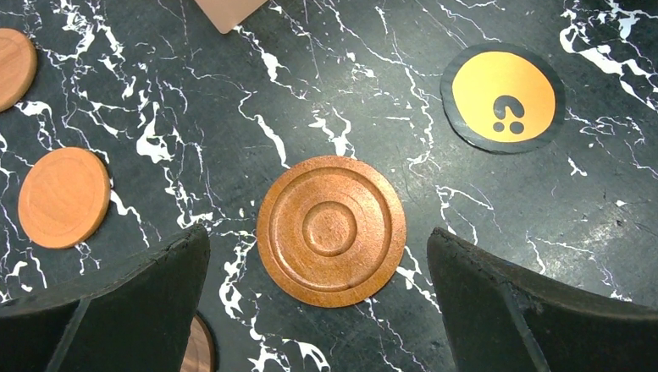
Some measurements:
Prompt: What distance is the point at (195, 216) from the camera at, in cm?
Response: about 29.5 centimetres

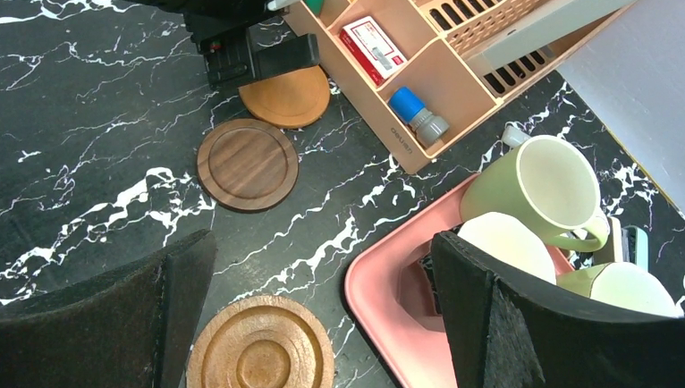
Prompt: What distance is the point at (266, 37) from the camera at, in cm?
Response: about 40.4 centimetres

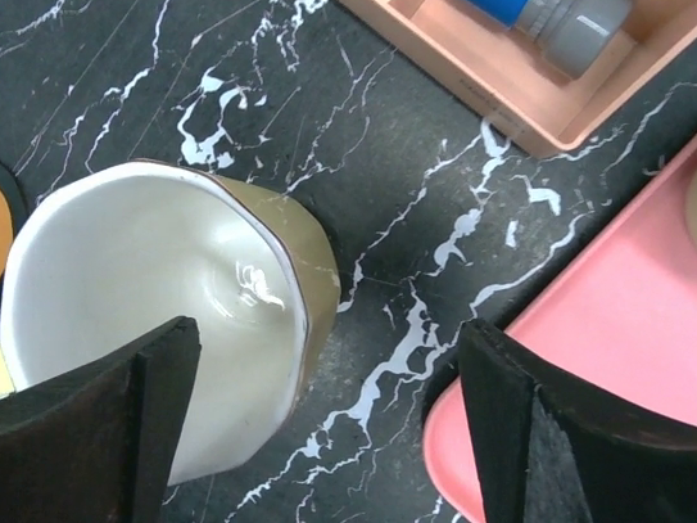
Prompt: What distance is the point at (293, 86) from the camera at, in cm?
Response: about 24.2 centimetres

